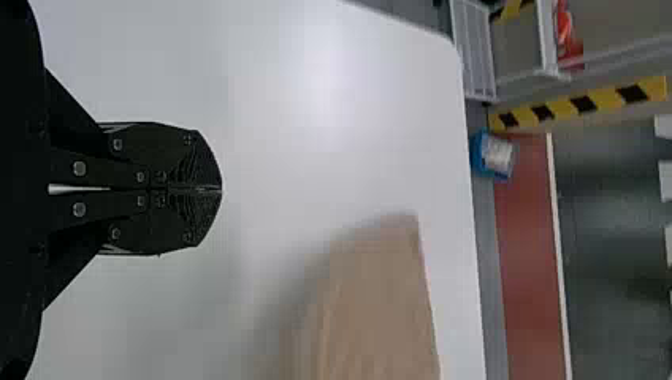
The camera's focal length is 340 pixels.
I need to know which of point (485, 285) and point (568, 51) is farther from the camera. point (485, 285)
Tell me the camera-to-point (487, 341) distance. 1.97 m
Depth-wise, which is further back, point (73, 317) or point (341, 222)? point (341, 222)
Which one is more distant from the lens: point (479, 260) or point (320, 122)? point (479, 260)
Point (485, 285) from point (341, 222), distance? 1.90 m
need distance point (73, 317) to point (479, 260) 2.01 m
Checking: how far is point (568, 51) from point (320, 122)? 1.71 m
